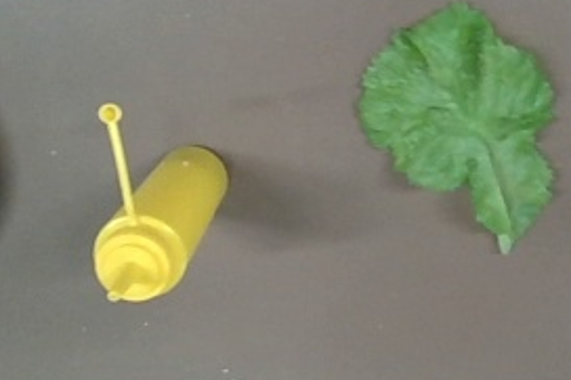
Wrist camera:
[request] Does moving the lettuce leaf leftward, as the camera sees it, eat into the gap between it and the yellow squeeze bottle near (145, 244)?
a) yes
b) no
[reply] a) yes
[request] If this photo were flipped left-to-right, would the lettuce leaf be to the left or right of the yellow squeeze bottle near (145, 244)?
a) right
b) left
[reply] b) left
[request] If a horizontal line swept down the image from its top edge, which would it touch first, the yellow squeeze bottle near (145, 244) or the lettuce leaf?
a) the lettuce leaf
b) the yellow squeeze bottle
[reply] a) the lettuce leaf
